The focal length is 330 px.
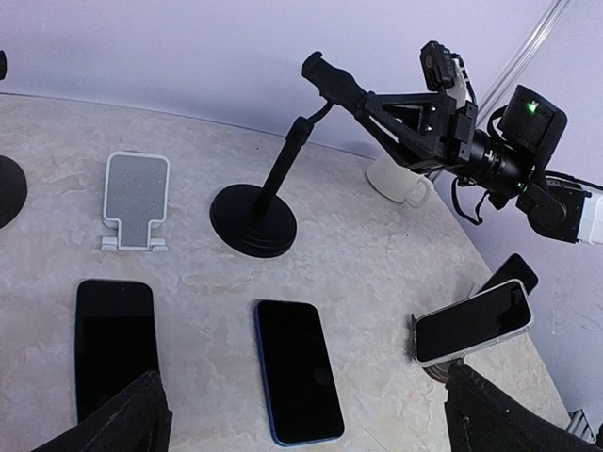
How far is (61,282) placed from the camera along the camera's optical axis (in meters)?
0.244

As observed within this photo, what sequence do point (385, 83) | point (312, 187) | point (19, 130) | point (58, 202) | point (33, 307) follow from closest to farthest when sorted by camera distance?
point (33, 307) → point (58, 202) → point (19, 130) → point (312, 187) → point (385, 83)

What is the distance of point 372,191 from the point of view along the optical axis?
0.631 meters

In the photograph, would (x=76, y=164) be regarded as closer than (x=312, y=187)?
Yes

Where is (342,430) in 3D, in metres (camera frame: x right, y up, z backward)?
(0.037, -0.189, -0.268)

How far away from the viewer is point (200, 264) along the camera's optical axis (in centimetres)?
33.7

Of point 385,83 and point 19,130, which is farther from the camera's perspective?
point 385,83

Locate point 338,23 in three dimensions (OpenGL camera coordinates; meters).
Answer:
(0.062, 0.348, -0.494)

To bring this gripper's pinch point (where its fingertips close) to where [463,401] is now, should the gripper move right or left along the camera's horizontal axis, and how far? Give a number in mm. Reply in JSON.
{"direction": "right", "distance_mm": 46}

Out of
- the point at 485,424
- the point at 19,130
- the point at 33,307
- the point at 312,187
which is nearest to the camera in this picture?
the point at 485,424

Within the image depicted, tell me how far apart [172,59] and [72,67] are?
0.170 metres

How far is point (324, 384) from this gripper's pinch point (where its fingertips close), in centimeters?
22.6

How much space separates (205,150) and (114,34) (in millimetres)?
241

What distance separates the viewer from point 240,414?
9.75 inches

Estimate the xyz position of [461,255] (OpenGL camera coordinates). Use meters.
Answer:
(0.326, -0.060, -0.630)

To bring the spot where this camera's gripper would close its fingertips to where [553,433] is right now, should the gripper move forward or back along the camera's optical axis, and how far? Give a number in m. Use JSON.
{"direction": "back", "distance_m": 0.047}

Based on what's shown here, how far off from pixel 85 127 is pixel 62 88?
0.128m

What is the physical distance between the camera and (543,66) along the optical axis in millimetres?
600

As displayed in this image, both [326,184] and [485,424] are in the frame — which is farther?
[326,184]

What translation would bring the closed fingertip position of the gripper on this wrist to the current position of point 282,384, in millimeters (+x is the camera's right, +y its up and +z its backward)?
(-19, -92, -183)

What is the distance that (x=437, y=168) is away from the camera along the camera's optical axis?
1.033 feet

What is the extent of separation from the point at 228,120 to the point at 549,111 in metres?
0.512

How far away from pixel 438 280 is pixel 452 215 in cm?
28.8

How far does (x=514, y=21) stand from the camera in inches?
21.98

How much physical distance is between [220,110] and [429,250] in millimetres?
455

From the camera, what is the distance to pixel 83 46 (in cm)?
38.0

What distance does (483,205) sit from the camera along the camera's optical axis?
0.760 m
